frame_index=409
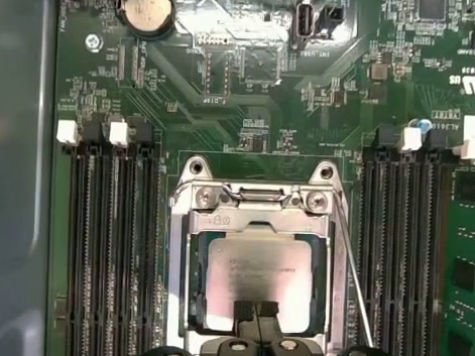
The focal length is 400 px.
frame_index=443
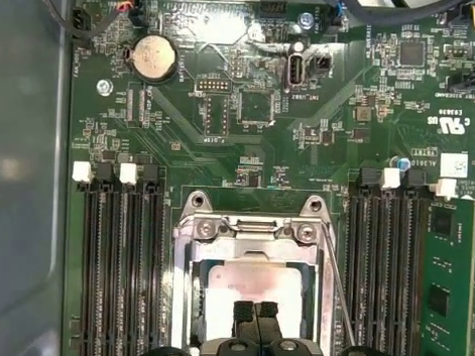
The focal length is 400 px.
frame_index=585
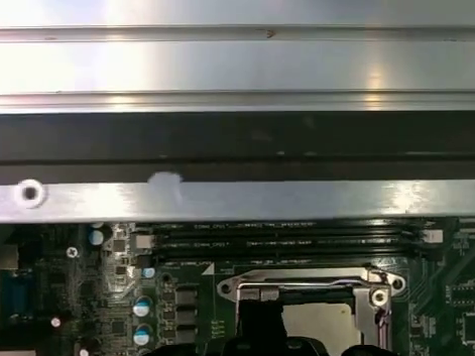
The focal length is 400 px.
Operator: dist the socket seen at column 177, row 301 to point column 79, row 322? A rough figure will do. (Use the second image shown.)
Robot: Approximately 2 in
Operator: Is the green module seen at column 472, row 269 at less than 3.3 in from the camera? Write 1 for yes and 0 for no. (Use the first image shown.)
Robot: 0
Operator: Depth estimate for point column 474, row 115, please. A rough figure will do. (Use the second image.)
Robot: Approximately 8 in
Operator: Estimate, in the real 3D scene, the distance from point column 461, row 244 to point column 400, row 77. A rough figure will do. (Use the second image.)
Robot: Approximately 3 in
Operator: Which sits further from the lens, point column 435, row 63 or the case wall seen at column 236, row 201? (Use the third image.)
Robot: Point column 435, row 63
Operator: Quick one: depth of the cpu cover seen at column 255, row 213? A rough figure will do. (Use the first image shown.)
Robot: Approximately 7 in
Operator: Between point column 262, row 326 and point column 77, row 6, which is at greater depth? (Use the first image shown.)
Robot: Point column 77, row 6
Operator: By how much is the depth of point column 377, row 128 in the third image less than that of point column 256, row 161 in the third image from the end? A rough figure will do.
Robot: 4 in
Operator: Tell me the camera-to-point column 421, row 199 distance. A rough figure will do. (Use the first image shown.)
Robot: Approximately 7 in
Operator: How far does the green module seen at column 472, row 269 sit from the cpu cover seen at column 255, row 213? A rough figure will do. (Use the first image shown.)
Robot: Approximately 3 in
